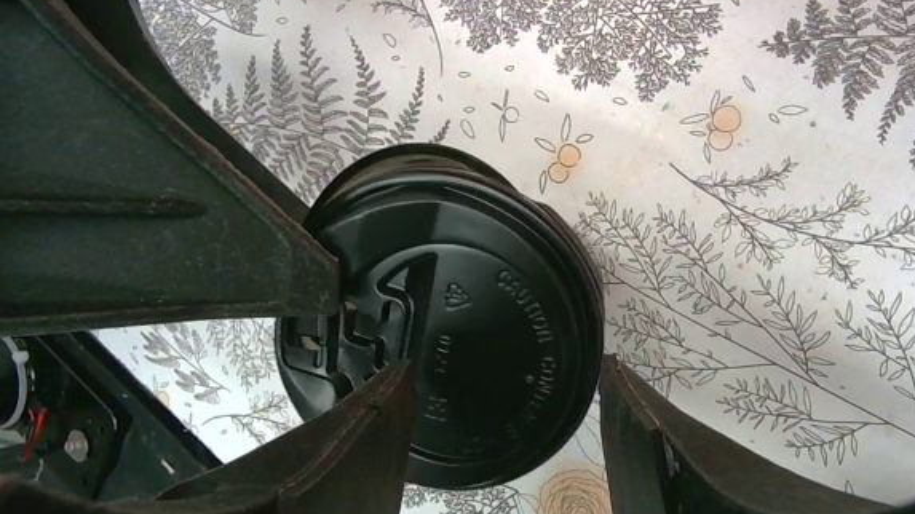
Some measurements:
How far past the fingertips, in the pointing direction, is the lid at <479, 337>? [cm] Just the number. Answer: 1.2
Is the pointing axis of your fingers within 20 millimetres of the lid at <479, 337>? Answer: yes
